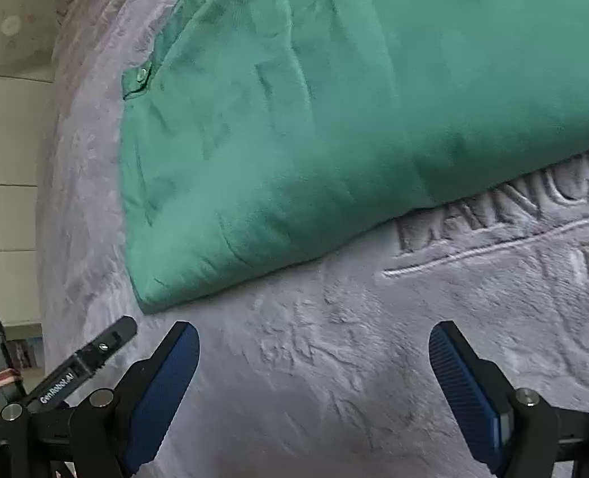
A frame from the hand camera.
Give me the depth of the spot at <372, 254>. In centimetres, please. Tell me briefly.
19.1 centimetres from the camera.
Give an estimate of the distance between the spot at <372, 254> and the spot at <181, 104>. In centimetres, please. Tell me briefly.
About 20.8 centimetres apart.
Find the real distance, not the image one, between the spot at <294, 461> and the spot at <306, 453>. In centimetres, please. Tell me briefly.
Around 1.9 centimetres.
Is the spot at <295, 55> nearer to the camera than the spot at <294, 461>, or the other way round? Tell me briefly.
Should be the spot at <295, 55>.
